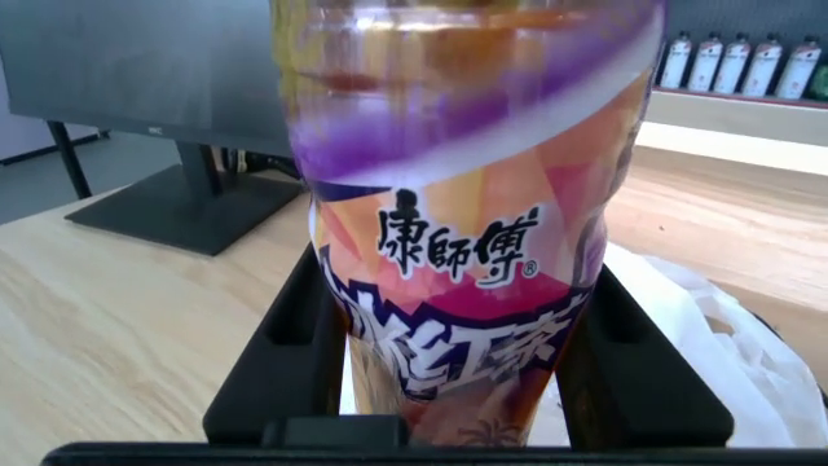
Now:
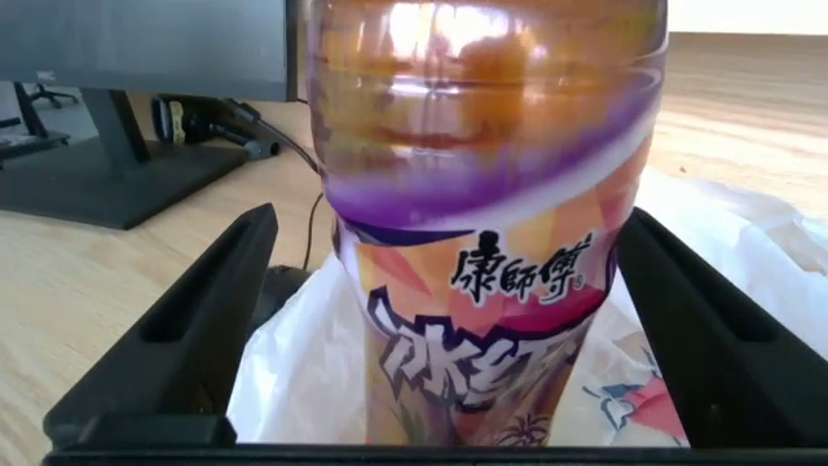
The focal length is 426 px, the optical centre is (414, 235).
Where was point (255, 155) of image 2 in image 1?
[307, 189]
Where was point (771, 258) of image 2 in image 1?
[696, 320]
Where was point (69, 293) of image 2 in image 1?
[182, 308]
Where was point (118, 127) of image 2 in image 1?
[202, 166]
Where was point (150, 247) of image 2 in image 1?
[235, 272]
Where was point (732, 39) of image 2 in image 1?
hidden
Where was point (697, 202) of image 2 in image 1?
[650, 274]
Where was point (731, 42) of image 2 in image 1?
hidden
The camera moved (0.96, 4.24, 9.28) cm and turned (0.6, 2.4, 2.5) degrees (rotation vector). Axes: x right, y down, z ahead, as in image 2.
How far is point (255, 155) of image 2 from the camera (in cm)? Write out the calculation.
In image 1: (307, 189)
Lens distortion: small
Without the rotation = (307, 189) rotated by (-0.6, -2.4, -2.5) degrees = (286, 198)
Disparity in y = 198 − 155 = 43 px
Pixels from centre = 198 − 235 = -37 px
Depth = (focal length × move down − pixels from centre × move ahead) ÷ disparity = (426 × 4.24 − (-37) × 9.28) ÷ 43 = (1806.24 − (-343.36)) ÷ 43 = 2149.6 ÷ 43 = 50.0 cm
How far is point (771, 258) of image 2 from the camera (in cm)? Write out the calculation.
In image 1: (696, 320)
Lens distortion: small
Without the rotation = (696, 320) rotated by (-0.6, -2.4, -2.5) degrees = (675, 311)
Disparity in x = 675 − 771 = -96 px
Pixels from centre = 675 − 414 = 261 px
Depth = (focal length × move right − pixels from centre × move ahead) ÷ disparity = (426 × 0.96 − 261 × 9.28) ÷ (-96) = (408.96 − 2422.08) ÷ (-96) = -2013.12 ÷ (-96) = 21.0 cm
